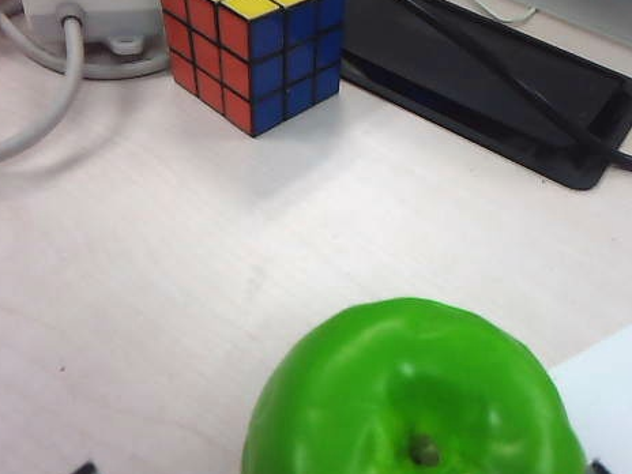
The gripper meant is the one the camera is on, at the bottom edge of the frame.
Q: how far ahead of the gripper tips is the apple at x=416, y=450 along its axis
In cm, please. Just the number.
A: 2.1
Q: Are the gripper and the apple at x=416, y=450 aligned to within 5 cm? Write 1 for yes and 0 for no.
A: 1
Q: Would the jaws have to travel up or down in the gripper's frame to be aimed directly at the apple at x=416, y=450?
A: down
